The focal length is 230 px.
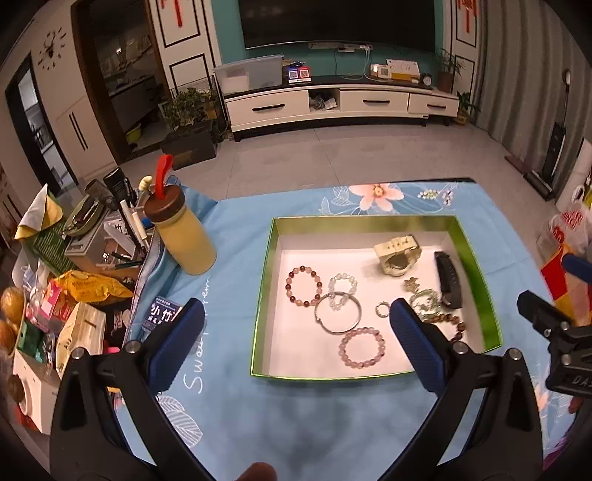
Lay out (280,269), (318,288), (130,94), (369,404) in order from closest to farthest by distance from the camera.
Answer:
(369,404) < (318,288) < (280,269) < (130,94)

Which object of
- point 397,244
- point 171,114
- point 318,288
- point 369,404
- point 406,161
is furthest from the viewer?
point 171,114

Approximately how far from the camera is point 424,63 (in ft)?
4.592

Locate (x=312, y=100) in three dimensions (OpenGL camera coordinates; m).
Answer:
(0.122, 1.010, -1.500)

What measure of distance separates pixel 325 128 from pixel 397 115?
633mm

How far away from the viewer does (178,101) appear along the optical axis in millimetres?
1350

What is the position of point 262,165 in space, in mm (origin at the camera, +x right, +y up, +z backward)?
(-207, 424, -1355)

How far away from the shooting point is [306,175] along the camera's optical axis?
1.239 m

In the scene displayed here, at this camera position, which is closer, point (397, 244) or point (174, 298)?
point (397, 244)

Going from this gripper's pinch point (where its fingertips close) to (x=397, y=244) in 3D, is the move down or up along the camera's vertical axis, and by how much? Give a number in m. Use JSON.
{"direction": "up", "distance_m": 0.022}

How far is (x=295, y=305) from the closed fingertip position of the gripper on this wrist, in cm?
17.4

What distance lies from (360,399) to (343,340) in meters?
0.080

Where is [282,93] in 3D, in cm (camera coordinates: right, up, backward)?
(-9.4, 99.2, -137.3)

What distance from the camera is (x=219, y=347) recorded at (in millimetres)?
262

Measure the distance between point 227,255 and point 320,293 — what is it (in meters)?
0.166

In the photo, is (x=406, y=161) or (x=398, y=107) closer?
(x=406, y=161)

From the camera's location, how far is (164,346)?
6.9cm

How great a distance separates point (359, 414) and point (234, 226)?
359 mm

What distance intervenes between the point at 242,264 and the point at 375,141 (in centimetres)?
148.6

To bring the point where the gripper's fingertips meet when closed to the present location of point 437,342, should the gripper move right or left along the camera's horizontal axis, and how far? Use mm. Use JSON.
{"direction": "right", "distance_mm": 56}

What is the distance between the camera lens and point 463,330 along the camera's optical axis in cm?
22.8

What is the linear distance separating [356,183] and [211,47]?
153.8 cm

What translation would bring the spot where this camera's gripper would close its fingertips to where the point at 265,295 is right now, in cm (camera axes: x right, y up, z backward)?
(-3.3, -3.4, -11.7)

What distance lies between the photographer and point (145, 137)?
88.76 inches

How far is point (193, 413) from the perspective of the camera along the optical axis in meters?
0.198

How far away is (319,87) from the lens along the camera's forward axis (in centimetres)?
136.9

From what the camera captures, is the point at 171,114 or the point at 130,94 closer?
the point at 171,114
